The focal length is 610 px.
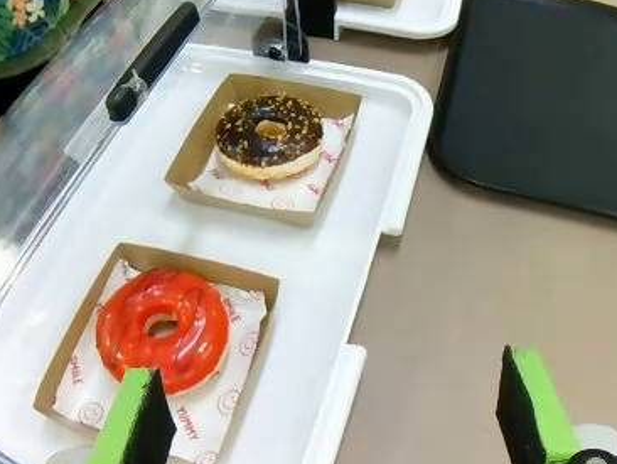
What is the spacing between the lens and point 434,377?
412 mm

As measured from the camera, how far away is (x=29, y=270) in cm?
46.7

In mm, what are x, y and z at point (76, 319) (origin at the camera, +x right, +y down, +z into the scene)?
(-165, 65, 415)

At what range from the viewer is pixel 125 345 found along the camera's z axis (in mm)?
390

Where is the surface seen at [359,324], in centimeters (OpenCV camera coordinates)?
(3.7, 6.7, 43.9)

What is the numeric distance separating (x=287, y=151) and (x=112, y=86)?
8.05 inches

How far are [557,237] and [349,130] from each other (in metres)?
0.200

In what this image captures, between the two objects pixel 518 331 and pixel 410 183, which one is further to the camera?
pixel 410 183

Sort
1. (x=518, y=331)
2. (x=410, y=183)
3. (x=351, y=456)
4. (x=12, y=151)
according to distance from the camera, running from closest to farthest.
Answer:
1. (x=12, y=151)
2. (x=351, y=456)
3. (x=518, y=331)
4. (x=410, y=183)

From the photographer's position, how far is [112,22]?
0.384 meters

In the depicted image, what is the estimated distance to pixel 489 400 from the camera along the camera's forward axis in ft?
1.308

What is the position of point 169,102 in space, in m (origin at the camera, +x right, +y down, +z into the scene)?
(-0.137, -0.128, 0.584)

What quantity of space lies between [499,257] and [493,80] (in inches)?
8.56

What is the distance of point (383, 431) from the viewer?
39.0cm

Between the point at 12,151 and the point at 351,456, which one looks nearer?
the point at 12,151

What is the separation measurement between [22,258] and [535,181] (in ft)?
1.372

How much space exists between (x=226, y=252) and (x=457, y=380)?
200 mm

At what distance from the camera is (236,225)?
1.608 ft

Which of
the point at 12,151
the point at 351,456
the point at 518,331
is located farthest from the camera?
the point at 518,331

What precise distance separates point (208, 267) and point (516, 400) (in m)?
0.327

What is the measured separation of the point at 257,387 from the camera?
0.407 m

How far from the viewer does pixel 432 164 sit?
0.526 meters
